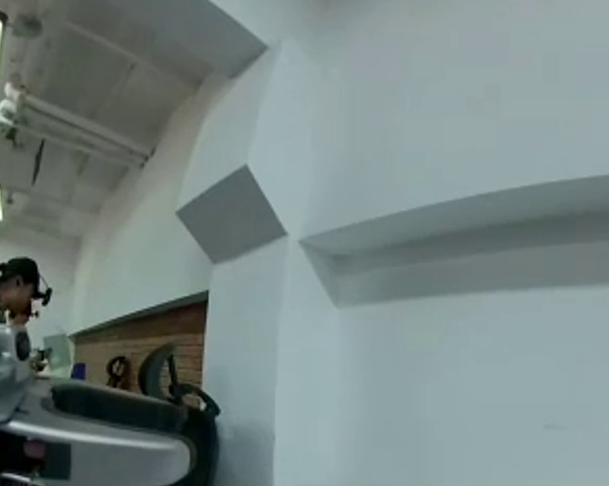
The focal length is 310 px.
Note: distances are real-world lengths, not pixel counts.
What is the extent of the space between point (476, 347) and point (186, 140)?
2.076 metres

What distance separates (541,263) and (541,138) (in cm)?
25.0

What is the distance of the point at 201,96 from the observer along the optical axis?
229.8cm

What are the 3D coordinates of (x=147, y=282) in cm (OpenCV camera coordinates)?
(-88.9, 18.1, 181.1)

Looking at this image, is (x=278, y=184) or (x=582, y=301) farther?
(x=278, y=184)

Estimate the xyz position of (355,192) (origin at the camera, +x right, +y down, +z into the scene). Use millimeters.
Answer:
(114, -118, 756)

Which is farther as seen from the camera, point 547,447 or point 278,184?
point 278,184

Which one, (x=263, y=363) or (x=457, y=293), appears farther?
(x=263, y=363)

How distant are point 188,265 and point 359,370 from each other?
37.06 inches

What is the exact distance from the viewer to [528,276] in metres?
0.541

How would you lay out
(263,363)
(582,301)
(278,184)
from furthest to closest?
(278,184) > (263,363) > (582,301)

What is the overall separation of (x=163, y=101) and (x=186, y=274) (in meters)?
1.882

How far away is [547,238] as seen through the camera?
539 millimetres

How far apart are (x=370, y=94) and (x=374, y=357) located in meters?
0.702

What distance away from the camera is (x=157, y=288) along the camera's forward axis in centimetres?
164.8

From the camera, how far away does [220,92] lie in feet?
3.970

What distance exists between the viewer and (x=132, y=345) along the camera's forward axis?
2.211 m

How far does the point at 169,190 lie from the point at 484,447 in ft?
6.657

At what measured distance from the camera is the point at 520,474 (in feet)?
1.288

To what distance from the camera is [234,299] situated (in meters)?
0.947

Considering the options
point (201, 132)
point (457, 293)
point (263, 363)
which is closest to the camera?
point (457, 293)

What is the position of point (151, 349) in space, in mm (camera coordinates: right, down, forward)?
(-980, 595, 1917)

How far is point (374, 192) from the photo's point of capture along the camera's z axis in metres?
0.713
